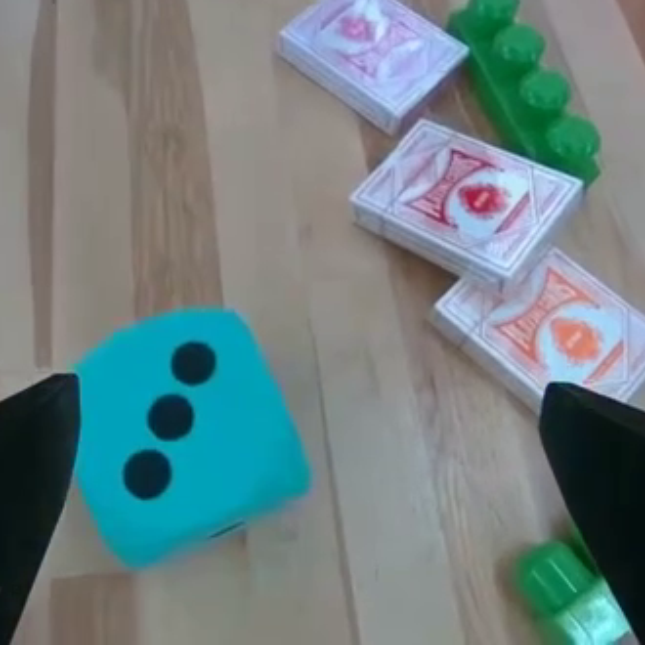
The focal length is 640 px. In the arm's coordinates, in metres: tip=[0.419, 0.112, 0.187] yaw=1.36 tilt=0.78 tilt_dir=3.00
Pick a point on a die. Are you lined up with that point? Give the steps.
Die: at (192, 436)
Where the gripper would land if lowered straight down: (306, 515)
Gap right in the image ~ -0.041 m
Gap up in the image ~ 0.019 m
Image right, in the arm's axes = (cos(yaw), sin(yaw)) = (cos(1.36), sin(1.36)) = (0.209, 0.978)
Image up, in the arm's axes = (-sin(yaw), cos(yaw)) = (-0.978, 0.209)
Move = gap right * image right + gap up * image up = -0.041 * (0.209, 0.978) + 0.019 * (-0.978, 0.209) = (-0.027, -0.036) m
Target = tip + move = (0.419, 0.112) + (-0.027, -0.036) = (0.392, 0.076) m
Length of the move = sqrt((-0.027)**2 + (-0.036)**2) = 0.045 m
Lined up (within 0.02 m)? 0.045 >= 0.02, so no
